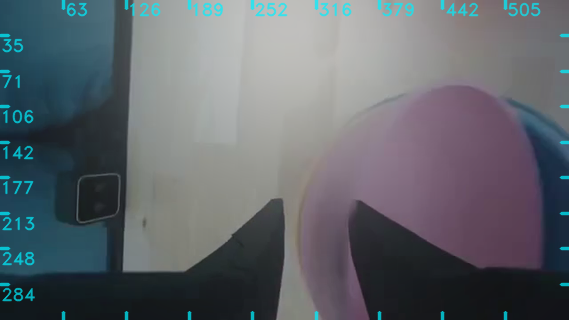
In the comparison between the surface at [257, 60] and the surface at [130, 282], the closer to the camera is the surface at [130, 282].
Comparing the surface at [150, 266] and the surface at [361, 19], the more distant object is the surface at [150, 266].
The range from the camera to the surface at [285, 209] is 262 mm.
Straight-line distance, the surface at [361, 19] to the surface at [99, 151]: 285 mm.
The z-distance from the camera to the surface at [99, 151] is 299 mm.
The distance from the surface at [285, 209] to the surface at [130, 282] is 228 mm.
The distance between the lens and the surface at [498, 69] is 217 mm.
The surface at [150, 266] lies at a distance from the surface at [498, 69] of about 363 mm.
